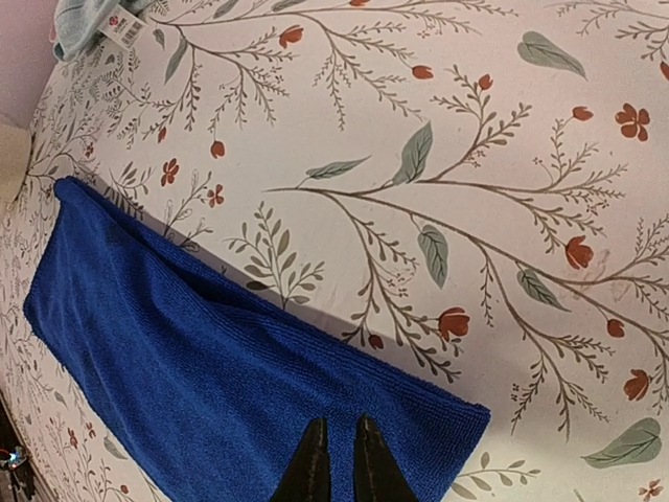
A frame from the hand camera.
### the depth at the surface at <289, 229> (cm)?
15.4 cm

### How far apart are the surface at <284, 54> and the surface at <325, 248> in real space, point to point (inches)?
4.3 in

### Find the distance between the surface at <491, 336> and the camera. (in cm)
11.7 cm

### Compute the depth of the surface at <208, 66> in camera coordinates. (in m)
0.194 m

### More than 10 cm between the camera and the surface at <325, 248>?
yep

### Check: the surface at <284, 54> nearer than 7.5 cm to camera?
nope

